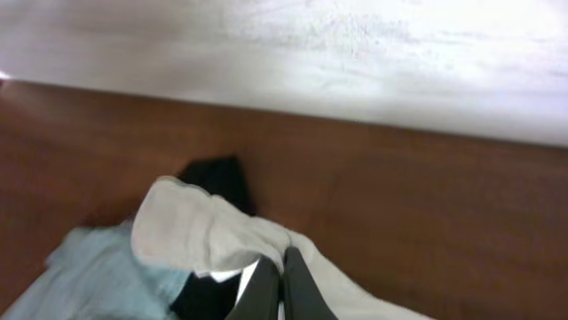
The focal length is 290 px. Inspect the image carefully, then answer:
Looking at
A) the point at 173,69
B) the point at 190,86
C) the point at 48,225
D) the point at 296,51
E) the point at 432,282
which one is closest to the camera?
the point at 296,51

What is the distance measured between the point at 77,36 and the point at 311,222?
0.278m

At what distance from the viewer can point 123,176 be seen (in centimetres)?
33.8

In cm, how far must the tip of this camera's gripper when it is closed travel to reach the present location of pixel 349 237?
19.3

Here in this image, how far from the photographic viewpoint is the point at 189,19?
20.5 cm

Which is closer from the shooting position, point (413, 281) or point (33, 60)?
point (413, 281)

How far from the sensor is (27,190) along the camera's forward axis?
1.177 ft

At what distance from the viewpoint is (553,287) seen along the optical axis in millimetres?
235

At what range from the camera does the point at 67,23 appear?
244mm

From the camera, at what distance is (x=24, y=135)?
387mm

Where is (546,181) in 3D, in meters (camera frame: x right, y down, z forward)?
(0.237, 0.019, 0.258)

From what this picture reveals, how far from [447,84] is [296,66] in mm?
116

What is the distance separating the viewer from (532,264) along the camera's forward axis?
0.242 m

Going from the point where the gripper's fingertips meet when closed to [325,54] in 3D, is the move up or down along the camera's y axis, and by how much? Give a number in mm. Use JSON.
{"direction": "up", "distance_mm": 112}

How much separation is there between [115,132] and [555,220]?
46.9 centimetres

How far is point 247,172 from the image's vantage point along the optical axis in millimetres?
311

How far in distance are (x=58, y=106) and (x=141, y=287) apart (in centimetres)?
29.8

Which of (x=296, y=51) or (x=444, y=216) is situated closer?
(x=296, y=51)

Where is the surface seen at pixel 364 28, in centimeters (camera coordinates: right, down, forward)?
(5.0, -8.2, 17.8)

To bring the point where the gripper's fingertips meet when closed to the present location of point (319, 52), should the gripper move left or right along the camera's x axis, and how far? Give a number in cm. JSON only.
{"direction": "right", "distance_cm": 2.7}

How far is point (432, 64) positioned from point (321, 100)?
4.20 inches

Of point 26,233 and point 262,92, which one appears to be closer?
point 262,92

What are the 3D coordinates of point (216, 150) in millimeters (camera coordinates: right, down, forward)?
(-77, -11, 325)

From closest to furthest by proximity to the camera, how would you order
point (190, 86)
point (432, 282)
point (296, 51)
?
point (296, 51), point (432, 282), point (190, 86)

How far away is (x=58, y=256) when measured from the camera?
31.1 centimetres

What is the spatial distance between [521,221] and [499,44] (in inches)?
6.71

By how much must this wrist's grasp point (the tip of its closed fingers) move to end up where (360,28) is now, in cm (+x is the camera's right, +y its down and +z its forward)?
(4.9, -11.6, 8.5)
